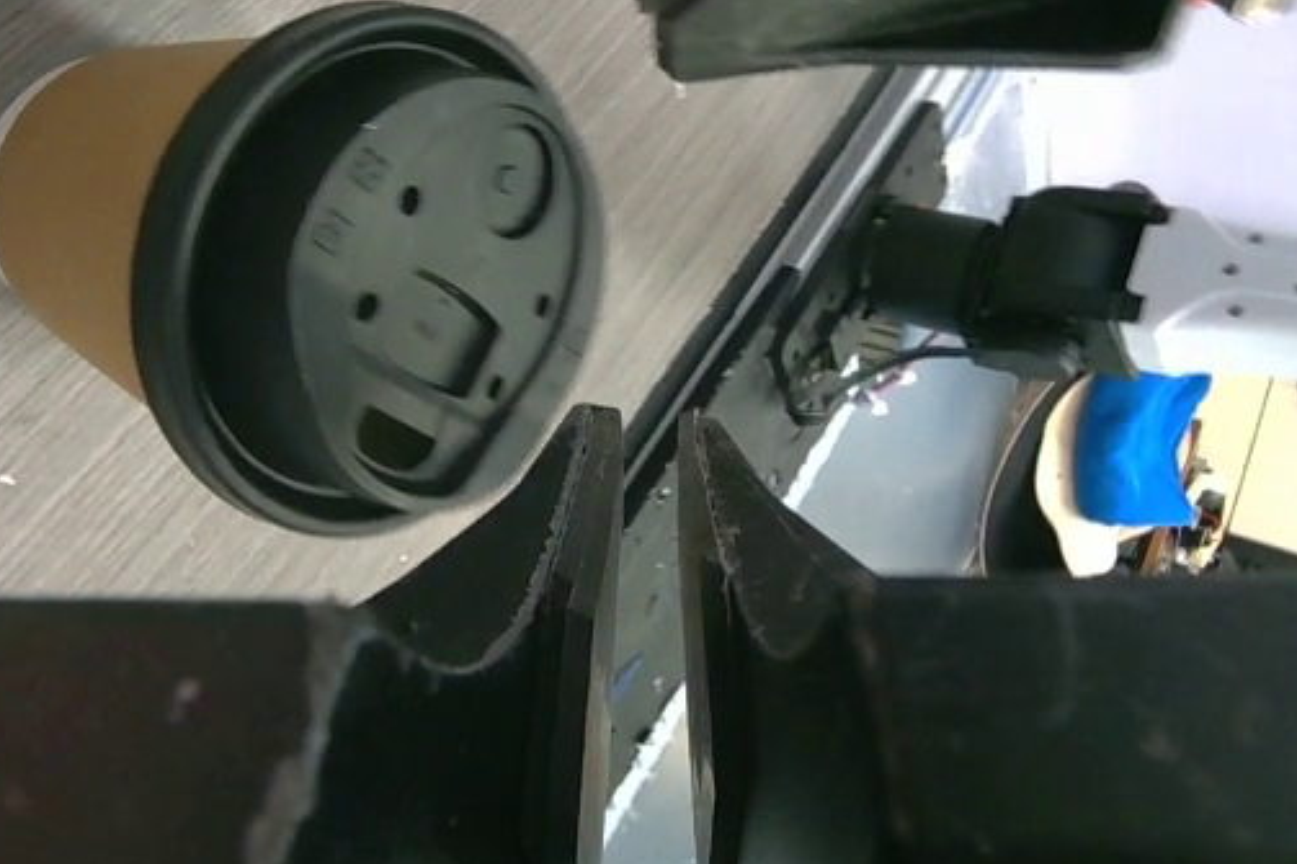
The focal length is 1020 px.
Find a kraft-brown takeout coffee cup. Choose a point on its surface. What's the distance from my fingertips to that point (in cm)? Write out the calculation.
Where the fingertips would meet: pixel (645, 429), depth ≈ 14.9 cm
Kraft-brown takeout coffee cup: pixel (318, 235), depth ≈ 13.8 cm
Forward = object depth - fingertip depth = 13.8 - 14.9 = -1.1 cm
Right of the fingertips ≈ -4.5 cm
Down from the fingertips ≈ -2.8 cm
Distance = √(forward² + right² + down²) = √((-1.1)² + (-4.5)² + (-2.8)²) = 5.4 cm
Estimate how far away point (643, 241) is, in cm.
38.2
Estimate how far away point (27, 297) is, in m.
0.189
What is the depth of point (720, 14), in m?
0.153
